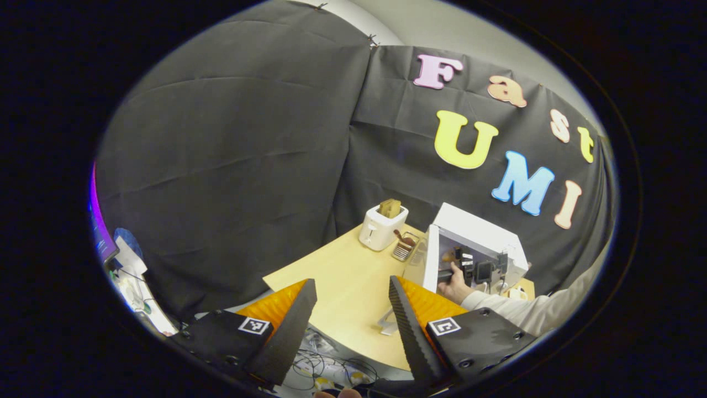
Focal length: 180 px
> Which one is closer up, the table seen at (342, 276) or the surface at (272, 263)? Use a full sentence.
Weighing the table seen at (342, 276) against the surface at (272, 263) for camera distance, the nearer is the table seen at (342, 276).
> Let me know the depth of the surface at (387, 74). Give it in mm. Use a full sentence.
The depth of the surface at (387, 74) is 839mm.
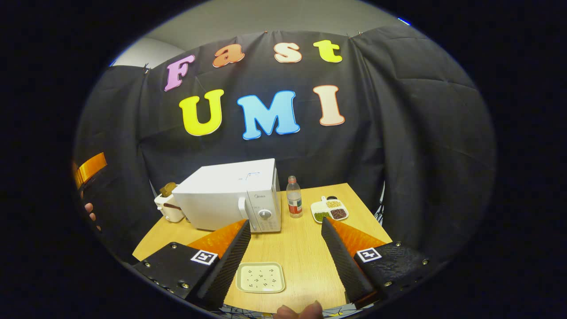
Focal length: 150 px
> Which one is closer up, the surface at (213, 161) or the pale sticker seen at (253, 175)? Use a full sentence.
Weighing the surface at (213, 161) against the pale sticker seen at (253, 175) for camera distance, the nearer is the pale sticker seen at (253, 175).
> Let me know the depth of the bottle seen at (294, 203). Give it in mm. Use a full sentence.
The depth of the bottle seen at (294, 203) is 556mm.
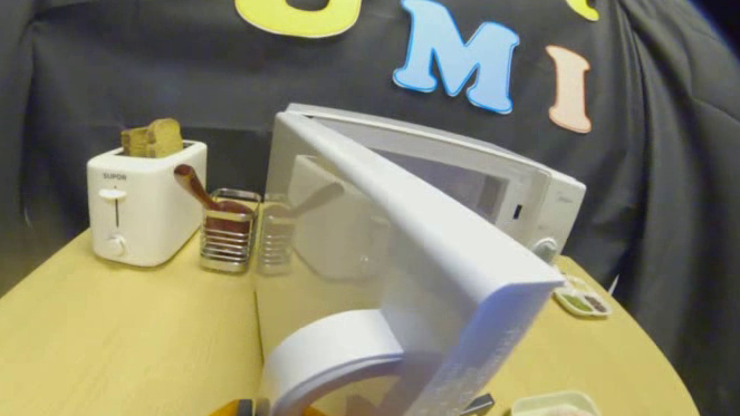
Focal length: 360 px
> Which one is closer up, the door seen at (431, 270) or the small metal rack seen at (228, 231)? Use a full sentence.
Weighing the door seen at (431, 270) against the small metal rack seen at (228, 231) for camera distance, the nearer is the door.
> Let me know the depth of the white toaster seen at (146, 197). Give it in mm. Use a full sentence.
The depth of the white toaster seen at (146, 197) is 401mm.
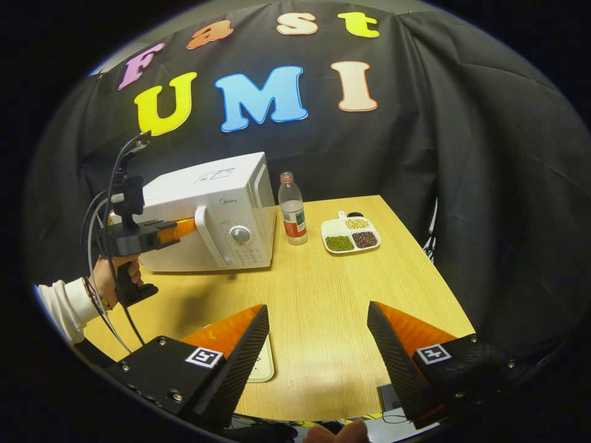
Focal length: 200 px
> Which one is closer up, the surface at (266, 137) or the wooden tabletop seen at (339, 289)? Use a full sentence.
Weighing the surface at (266, 137) against the wooden tabletop seen at (339, 289) for camera distance, the nearer is the wooden tabletop seen at (339, 289).
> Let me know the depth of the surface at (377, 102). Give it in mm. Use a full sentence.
The depth of the surface at (377, 102) is 591mm.
